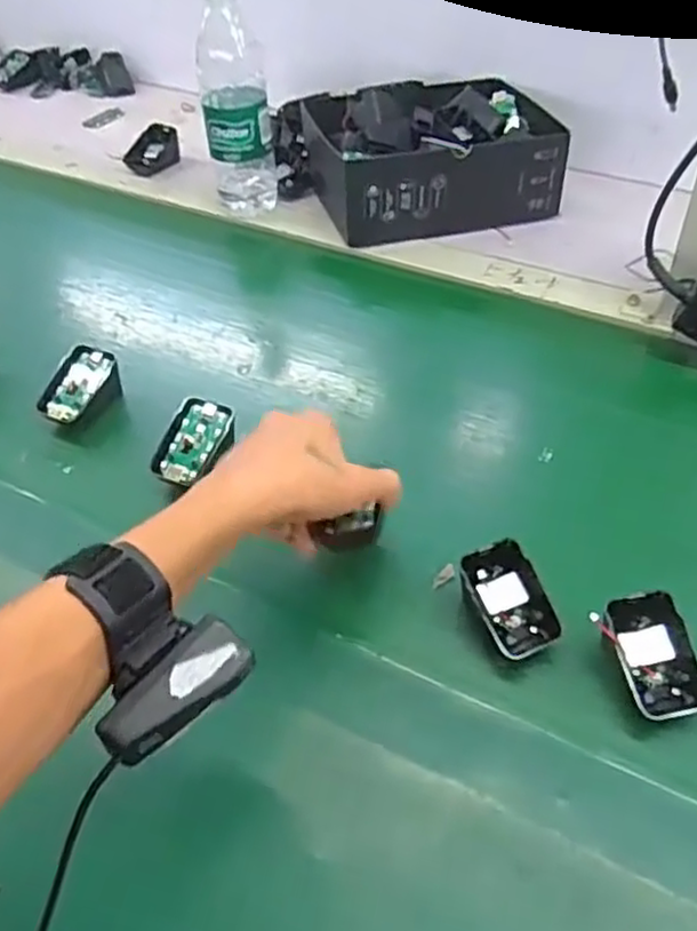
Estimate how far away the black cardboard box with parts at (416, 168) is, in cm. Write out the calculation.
Edges: (311, 175), (570, 137)
True size ≈ 28.3 cm
Size in the image = √((570 − 311)² + (175 − 137)²) = 262 px
Focal length ≈ 770 px
Distance = focal length × true size ÷ size in the image = 770 × 28.3 ÷ 262 = 83.2 cm
